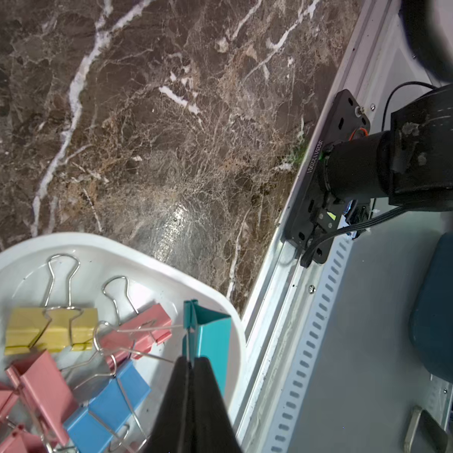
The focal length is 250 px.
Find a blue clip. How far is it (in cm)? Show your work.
Pixel: (108, 409)
Edges: (96, 397), (123, 424)
Size in pixels = √((123 - 96)² + (424 - 397)²) = 38 px
Physical size ≈ 2.5 cm
Distance = focal length · physical size / size in pixels = 250 · 2.5 / 38 = 16.4 cm
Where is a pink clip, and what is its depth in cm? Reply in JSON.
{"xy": [33, 373], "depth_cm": 14.5}
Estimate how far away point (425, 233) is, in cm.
42.7
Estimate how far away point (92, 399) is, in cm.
15.9
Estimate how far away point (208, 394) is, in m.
0.067
